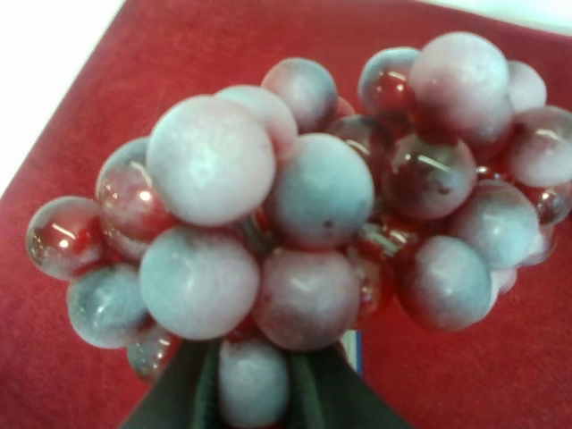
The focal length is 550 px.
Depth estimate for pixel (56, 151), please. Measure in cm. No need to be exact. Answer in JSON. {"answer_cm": 64}
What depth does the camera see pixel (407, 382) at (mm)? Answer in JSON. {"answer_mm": 401}
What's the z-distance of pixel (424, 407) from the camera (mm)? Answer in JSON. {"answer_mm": 391}
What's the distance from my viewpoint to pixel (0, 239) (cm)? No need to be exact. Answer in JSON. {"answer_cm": 59}
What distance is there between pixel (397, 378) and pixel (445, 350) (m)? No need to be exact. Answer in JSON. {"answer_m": 0.04}
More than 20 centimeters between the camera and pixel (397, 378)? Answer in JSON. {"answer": true}
